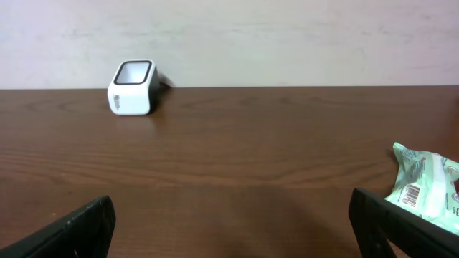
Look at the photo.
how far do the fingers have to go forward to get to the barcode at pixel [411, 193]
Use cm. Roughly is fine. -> 14
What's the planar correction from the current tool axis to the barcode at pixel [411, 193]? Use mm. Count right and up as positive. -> [211, -108]
